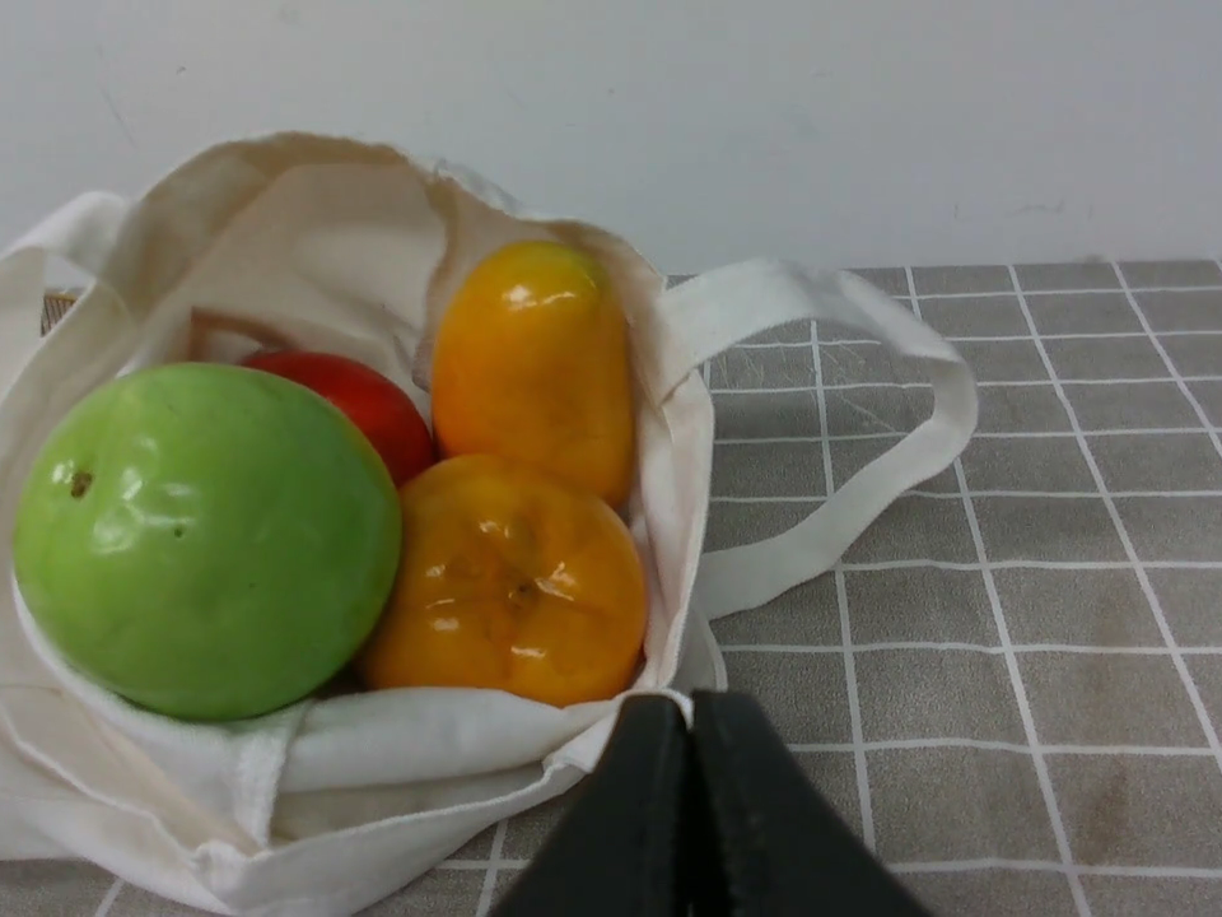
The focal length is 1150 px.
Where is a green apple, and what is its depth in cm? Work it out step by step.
Location: (210, 501)
Endpoints: (39, 454), (374, 622)
Size in pixels = √((374 - 39)² + (622 - 454)²) = 375 px
Physical size ≈ 8.2 cm
Depth = focal length · physical size / size in pixels = 1150 · 8.2 / 375 = 25.1 cm
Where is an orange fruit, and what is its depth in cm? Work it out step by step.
Location: (516, 615)
Endpoints: (400, 569), (646, 592)
Size in pixels = √((646 - 400)² + (592 - 569)²) = 247 px
Physical size ≈ 6.6 cm
Depth = focal length · physical size / size in pixels = 1150 · 6.6 / 247 = 30.7 cm
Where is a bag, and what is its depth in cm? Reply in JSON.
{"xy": [306, 240], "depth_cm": 35.1}
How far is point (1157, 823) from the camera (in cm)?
30.6
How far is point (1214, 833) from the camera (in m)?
0.302
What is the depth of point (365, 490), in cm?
26.8
